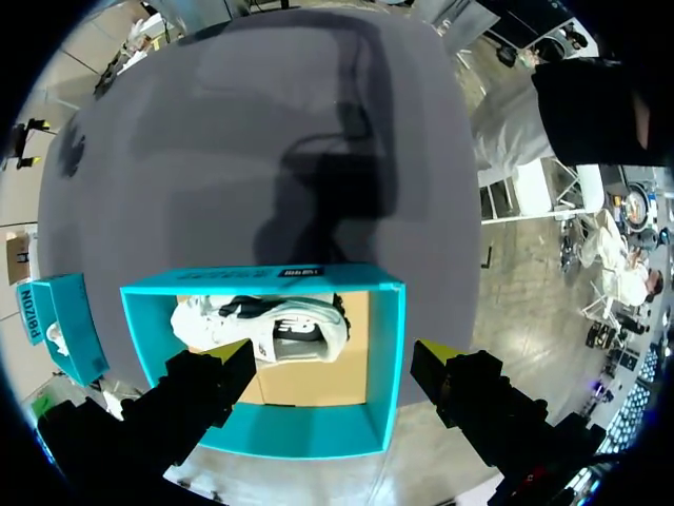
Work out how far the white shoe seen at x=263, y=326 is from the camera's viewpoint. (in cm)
25.4 centimeters

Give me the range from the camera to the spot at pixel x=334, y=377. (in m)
0.378 meters

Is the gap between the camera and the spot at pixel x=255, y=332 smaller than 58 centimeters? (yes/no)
yes

